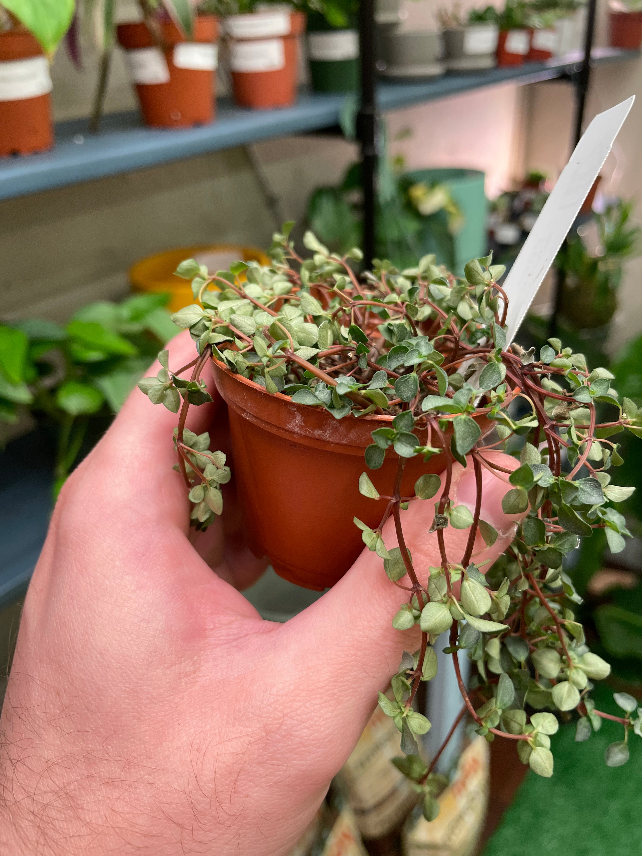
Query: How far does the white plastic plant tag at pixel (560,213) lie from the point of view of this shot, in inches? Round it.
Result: Its depth is about 10 inches.
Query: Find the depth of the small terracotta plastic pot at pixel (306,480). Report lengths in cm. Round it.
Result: Roughly 27 centimeters from the viewpoint.
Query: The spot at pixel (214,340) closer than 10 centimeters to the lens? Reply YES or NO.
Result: NO
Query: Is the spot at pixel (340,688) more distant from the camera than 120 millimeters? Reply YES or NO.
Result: YES
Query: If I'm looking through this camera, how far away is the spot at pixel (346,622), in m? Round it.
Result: About 0.25 meters.
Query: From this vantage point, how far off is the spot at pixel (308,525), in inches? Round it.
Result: Approximately 11 inches.
